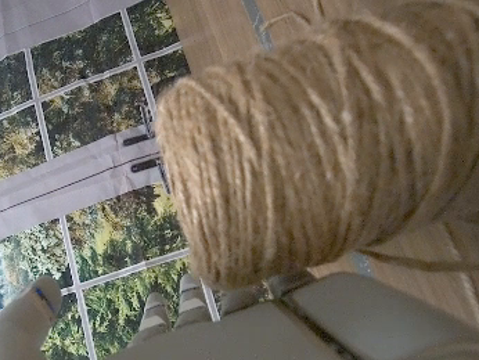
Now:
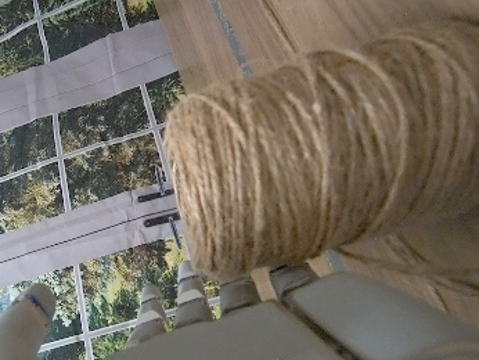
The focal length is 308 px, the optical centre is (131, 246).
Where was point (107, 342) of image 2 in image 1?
[99, 292]
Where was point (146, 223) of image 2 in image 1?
[132, 168]
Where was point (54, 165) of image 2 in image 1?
[31, 109]
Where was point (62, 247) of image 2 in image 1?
[47, 198]
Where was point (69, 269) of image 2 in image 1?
[56, 221]
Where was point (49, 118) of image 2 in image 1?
[21, 55]
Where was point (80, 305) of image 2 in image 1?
[70, 257]
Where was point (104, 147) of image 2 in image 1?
[84, 86]
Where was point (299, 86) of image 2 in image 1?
moved
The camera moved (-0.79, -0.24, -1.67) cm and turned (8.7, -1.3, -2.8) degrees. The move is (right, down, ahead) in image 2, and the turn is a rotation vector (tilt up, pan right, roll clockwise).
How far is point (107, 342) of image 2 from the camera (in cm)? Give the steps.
Match in image 1: (99, 292)
Lens distortion: small, but non-square pixels can throw off triangulation
Depth ≈ 50.2 cm
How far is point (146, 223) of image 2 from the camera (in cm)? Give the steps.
Match in image 1: (132, 168)
Lens distortion: small, but non-square pixels can throw off triangulation
Depth ≈ 55.0 cm
